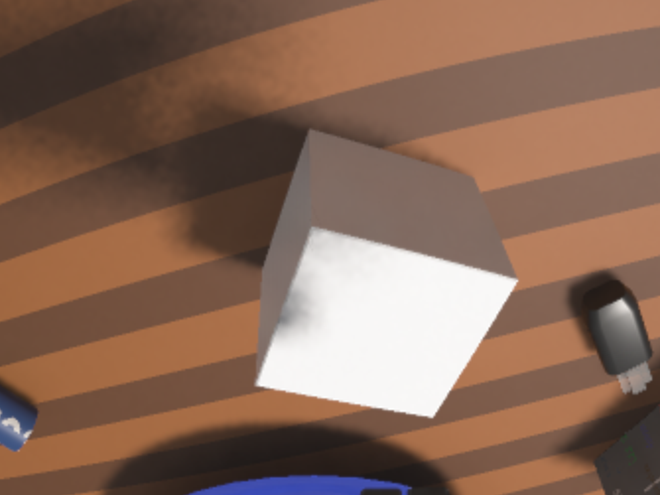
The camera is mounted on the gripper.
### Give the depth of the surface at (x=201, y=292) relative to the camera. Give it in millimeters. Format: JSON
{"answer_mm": 193}

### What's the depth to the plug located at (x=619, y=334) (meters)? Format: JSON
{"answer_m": 0.193}

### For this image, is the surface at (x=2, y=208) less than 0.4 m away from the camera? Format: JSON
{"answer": true}

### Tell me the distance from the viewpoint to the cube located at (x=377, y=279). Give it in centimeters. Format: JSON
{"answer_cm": 13.4}

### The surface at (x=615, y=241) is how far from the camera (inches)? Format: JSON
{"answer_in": 7.4}

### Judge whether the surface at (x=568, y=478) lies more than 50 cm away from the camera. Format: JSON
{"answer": false}

